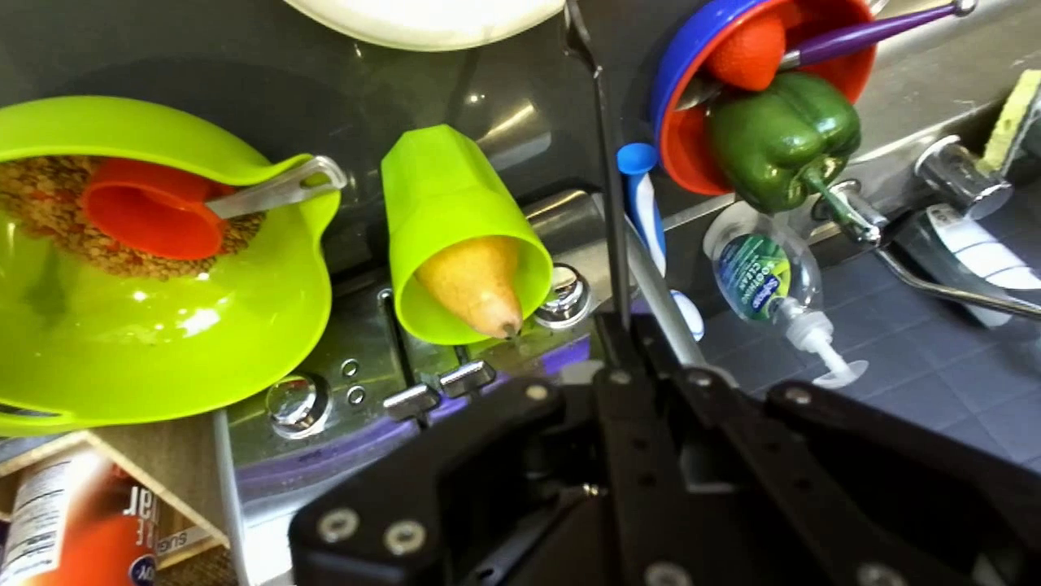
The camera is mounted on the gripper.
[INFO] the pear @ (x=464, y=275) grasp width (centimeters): 4
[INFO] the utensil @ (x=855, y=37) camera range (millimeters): 336
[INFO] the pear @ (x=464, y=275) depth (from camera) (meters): 0.29
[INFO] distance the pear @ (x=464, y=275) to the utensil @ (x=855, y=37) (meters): 0.26
